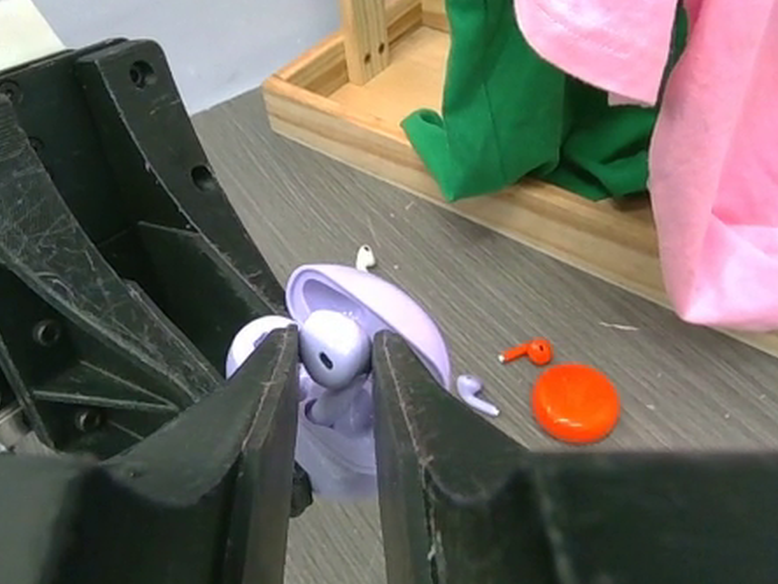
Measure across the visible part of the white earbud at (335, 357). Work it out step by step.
Physical size ≈ 1.6 cm
Opposite edges: (335, 313), (335, 388)
Size in the image = 388 − 313 = 75 px
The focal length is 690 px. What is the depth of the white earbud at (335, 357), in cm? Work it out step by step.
Depth = focal length × physical size / size in the image = 690 × 1.6 / 75 = 14.7 cm
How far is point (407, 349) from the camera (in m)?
0.13
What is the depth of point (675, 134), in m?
0.31
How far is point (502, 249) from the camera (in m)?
0.51
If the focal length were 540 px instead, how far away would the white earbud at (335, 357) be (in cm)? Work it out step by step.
Depth = focal length × physical size / size in the image = 540 × 1.6 / 75 = 11.5 cm
